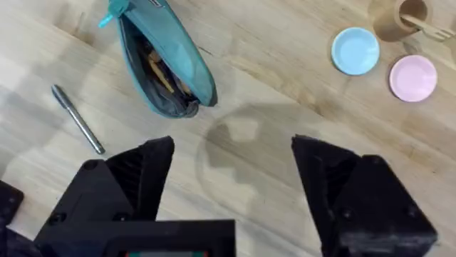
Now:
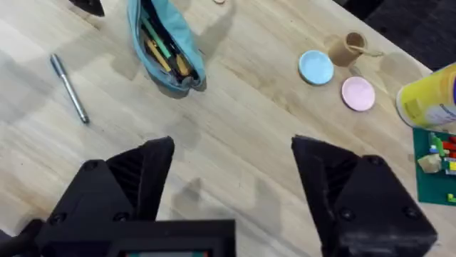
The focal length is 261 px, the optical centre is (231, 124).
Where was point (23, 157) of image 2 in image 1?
[57, 191]
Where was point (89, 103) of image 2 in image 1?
[101, 131]
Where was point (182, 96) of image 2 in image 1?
[193, 111]
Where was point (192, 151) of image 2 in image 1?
[211, 171]
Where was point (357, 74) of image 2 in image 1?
[414, 50]
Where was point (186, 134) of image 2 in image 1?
[202, 153]
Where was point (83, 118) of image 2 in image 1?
[98, 150]
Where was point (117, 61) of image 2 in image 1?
[118, 80]
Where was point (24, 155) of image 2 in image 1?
[57, 189]
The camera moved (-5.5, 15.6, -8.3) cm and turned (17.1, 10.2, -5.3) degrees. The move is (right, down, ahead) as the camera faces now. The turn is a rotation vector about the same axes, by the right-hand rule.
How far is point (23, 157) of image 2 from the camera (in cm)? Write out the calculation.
Same point in image 1: (57, 191)
Lens distortion: small
Without the rotation = (57, 191) rotated by (-17.1, -10.2, 5.3) degrees = (-65, 279)
Shift in y = 279 - 157 = 122 px
Pixels from centre = 279 - 124 = 155 px
Depth = (focal length * move down - pixels from centre * move ahead) / shift = (261 * 15.6 - 155 * (-8.3)) / 122 = (4071.6 - (-1286.5)) / 122 = 5358.1 / 122 = 43.9 cm
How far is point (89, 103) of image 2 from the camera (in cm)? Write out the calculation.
Same point in image 1: (101, 131)
Lens distortion: small
Without the rotation = (101, 131) rotated by (-17.1, -10.2, 5.3) degrees = (23, 201)
Shift in y = 201 - 103 = 98 px
Pixels from centre = 201 - 124 = 77 px
Depth = (focal length * move down - pixels from centre * move ahead) / shift = (261 * 15.6 - 77 * (-8.3)) / 98 = (4071.6 - (-639.1)) / 98 = 4710.7 / 98 = 48.1 cm
